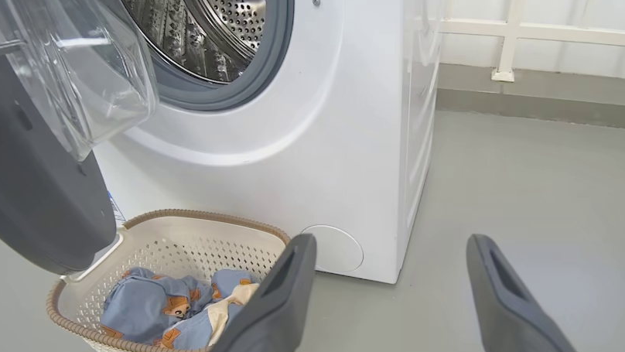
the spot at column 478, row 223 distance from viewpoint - 0.718 m.
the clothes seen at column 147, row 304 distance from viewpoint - 0.547 m.
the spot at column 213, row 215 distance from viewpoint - 0.607 m.
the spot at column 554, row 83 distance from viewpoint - 1.110 m.
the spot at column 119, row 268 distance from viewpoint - 0.605 m.
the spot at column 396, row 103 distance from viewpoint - 0.416 m.
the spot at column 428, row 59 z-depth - 0.569 m.
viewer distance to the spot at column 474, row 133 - 1.031 m.
